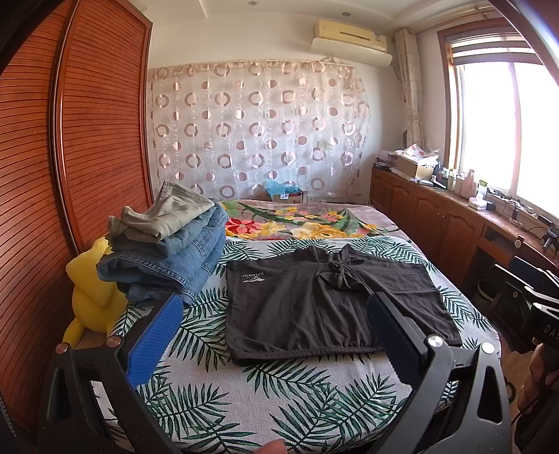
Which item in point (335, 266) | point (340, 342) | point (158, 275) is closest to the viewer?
point (340, 342)

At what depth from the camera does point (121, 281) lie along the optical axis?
27.0 centimetres

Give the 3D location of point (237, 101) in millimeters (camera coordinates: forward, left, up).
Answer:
(1742, 377, 1142)

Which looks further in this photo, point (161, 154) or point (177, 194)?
point (161, 154)

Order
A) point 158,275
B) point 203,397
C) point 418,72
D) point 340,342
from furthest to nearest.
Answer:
1. point 418,72
2. point 158,275
3. point 340,342
4. point 203,397

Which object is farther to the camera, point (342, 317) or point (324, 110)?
point (324, 110)

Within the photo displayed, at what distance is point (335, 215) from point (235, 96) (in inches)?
54.48

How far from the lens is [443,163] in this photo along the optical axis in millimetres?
1491

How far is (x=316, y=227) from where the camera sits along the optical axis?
1218mm

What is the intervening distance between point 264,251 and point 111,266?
0.32m

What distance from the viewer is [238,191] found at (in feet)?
6.77

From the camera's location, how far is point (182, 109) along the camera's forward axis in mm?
1686

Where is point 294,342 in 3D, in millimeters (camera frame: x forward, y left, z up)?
(258, -21, -150)

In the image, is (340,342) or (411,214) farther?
(411,214)

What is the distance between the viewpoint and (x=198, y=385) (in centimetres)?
19.2

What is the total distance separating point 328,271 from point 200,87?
2.02 meters

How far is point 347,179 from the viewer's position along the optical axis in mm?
2119

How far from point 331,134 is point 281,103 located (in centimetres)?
55.8

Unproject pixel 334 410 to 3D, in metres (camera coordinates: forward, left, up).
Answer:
(0.170, -0.061, -0.196)

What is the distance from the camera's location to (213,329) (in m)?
0.28

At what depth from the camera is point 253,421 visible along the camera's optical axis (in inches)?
6.23

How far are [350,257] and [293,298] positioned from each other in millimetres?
182

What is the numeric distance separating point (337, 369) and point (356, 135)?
84.96 inches
